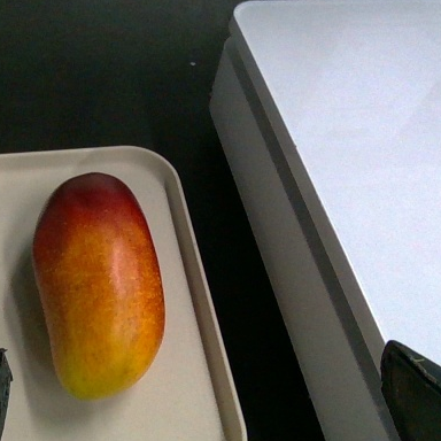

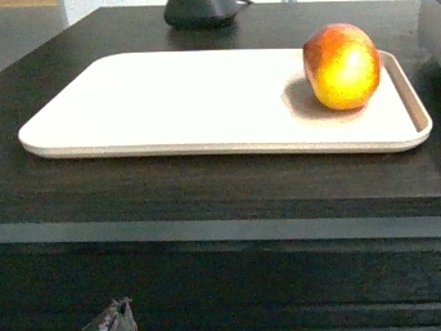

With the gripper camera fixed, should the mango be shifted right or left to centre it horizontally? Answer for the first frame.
right
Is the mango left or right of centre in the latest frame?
right
